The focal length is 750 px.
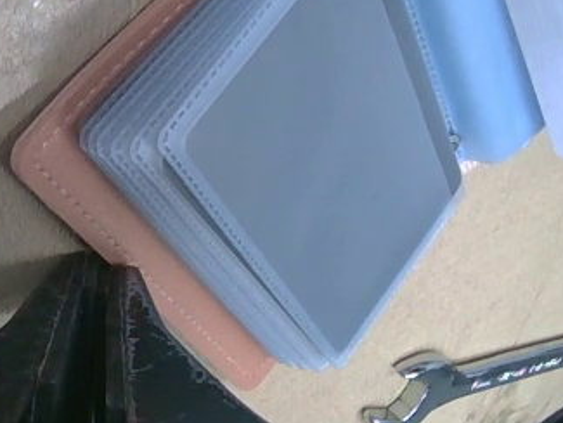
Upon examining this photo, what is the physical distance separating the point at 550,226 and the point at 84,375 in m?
0.21

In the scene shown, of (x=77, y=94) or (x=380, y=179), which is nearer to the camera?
(x=77, y=94)

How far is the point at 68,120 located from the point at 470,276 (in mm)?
166

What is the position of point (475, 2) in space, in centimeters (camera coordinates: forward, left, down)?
(15.8, -3.8, -4.2)

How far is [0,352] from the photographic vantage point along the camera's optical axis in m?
0.09

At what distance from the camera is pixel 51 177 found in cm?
12.7

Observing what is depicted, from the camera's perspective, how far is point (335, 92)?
14.3cm

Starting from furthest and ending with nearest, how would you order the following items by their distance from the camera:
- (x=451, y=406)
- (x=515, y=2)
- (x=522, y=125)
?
1. (x=451, y=406)
2. (x=522, y=125)
3. (x=515, y=2)

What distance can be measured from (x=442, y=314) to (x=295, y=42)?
0.15m

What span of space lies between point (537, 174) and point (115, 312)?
17.1cm

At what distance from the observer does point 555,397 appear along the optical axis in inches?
14.62

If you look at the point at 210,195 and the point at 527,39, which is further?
the point at 527,39

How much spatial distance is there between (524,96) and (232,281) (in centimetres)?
8.3

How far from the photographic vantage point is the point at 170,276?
6.08 inches

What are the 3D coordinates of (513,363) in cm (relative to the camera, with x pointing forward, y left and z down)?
(30.8, -8.5, 5.6)

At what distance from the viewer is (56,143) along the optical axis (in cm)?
12.4

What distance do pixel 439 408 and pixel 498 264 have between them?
0.207 ft

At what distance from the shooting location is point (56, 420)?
0.08m

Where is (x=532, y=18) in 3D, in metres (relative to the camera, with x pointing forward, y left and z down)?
(0.165, -0.051, -0.040)

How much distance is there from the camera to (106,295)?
0.380 feet

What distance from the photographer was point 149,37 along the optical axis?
126mm

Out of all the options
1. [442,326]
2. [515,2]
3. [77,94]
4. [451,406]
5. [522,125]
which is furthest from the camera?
[451,406]
